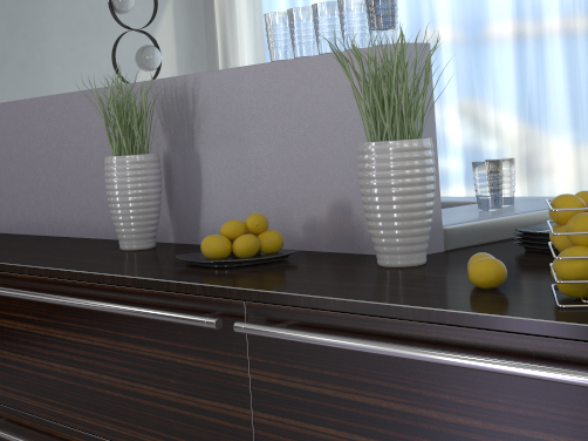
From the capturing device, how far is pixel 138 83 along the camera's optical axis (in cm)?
285

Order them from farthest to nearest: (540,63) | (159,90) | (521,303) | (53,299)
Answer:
(540,63)
(159,90)
(53,299)
(521,303)

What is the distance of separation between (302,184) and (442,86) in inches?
139

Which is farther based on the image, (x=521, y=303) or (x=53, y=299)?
(x=53, y=299)

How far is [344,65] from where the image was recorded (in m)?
2.13

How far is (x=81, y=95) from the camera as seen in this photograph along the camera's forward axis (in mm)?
3064

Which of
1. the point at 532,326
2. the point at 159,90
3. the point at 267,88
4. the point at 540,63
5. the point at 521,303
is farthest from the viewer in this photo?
the point at 540,63

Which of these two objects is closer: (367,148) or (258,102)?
(367,148)

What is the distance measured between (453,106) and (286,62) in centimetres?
340

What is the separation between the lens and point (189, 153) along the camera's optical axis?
8.92ft

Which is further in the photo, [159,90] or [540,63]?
[540,63]

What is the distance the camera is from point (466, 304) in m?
1.61

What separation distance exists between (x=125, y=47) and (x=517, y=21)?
2666mm

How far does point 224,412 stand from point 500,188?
0.96m

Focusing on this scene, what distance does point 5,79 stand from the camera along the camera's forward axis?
243 inches

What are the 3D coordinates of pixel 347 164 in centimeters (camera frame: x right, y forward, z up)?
(12, 232, 12)

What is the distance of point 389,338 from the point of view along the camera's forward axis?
1654mm

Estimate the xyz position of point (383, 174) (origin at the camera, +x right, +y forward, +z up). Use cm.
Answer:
(17, 202, 9)

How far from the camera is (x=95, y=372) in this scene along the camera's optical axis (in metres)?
2.28

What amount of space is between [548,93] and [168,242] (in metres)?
3.09

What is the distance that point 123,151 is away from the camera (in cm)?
264

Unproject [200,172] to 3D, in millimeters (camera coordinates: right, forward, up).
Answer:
(-242, 2691, 123)

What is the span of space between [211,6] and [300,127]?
4.92 meters
